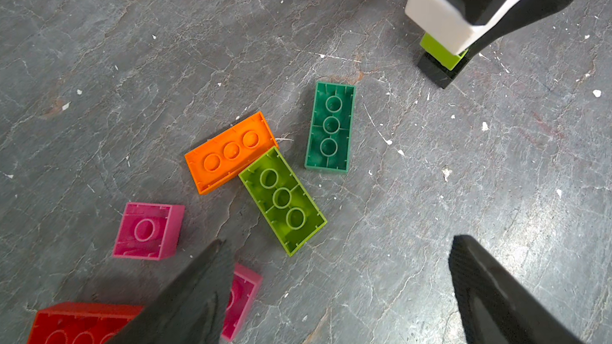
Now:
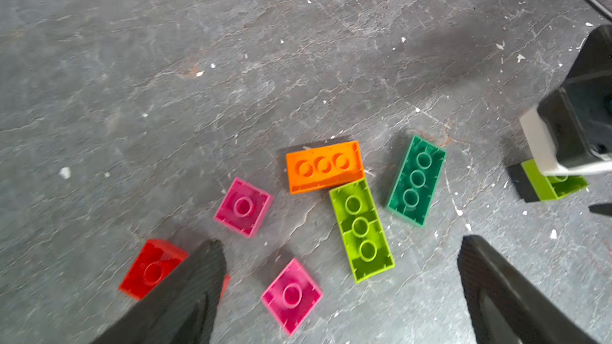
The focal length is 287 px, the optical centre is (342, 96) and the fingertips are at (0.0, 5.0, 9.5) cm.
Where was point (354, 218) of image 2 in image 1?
[273, 191]
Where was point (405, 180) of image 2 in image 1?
[319, 131]
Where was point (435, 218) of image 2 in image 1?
[366, 157]
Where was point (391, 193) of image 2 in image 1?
[307, 150]
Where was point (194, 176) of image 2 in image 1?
[90, 219]
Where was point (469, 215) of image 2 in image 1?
[398, 141]
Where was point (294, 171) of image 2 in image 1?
[200, 169]
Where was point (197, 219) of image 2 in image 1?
[105, 263]
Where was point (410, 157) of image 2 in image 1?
[319, 105]
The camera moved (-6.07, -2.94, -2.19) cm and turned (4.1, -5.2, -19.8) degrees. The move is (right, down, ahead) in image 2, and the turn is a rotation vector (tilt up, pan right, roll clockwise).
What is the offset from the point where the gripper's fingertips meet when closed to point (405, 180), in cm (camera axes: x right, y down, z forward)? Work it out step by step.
In image 1: (319, 131)
Lens distortion: small
Without the rotation = (319, 131) rotated by (-4.1, 5.2, 19.8) degrees = (330, 146)
Parallax in x = 330 - 405 = -75 px
Pixels from centre = 330 - 342 = -12 px
Depth = (focal length · move right - pixels from centre · move ahead) / parallax = (287 · (-6.07) - (-12) · (-2.19)) / (-75) = (-1742.09 - 26.28) / (-75) = -1768.37 / (-75) = 23.6 cm
Right of the camera ≈ 5.2 cm
Down from the camera ≈ 6.5 cm
From the fingertips = (right, down, depth) - fingertips = (5.2, 6.5, 23.6) - (0.0, 5.0, 9.5) = (5.2, 1.5, 14.1) cm
Would closing now pinch that exact spot? no
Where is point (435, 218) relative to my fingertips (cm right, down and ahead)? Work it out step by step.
In image 1: (366, 157)
Lens distortion: small
Without the rotation = (366, 157) rotated by (-4.1, 5.2, 19.8) degrees = (366, 188)
Parallax in x = 366 - 435 = -69 px
Pixels from centre = 366 - 342 = 24 px
Depth = (focal length · move right - pixels from centre · move ahead) / parallax = (287 · (-6.07) - 24 · (-2.19)) / (-69) = (-1742.09 - (-52.56)) / (-69) = -1689.53 / (-69) = 24.5 cm
Right of the camera ≈ 8.0 cm
Down from the camera ≈ 9.8 cm
From the fingertips = (right, down, depth) - fingertips = (8.0, 9.8, 24.5) - (0.0, 5.0, 9.5) = (8.0, 4.8, 15.0) cm
Would closing now pinch that exact spot? no
